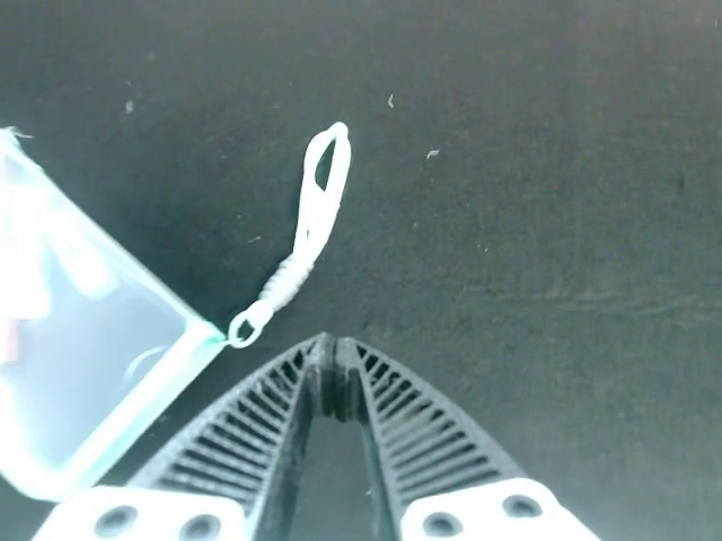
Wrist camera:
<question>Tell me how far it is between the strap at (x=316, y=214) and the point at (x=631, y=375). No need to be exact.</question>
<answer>0.20 metres</answer>
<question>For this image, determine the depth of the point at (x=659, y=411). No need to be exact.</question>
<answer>0.27 metres</answer>
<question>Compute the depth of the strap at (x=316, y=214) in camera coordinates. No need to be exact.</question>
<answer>0.33 metres</answer>
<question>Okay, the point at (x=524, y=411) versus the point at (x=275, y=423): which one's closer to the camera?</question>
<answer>the point at (x=275, y=423)</answer>
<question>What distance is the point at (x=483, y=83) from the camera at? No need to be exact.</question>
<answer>0.36 metres</answer>
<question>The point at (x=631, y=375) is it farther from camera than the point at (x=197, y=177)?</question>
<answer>nope</answer>
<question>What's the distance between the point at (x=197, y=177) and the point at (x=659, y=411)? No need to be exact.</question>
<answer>0.31 metres</answer>
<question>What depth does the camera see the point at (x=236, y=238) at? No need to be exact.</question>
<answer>0.32 metres</answer>
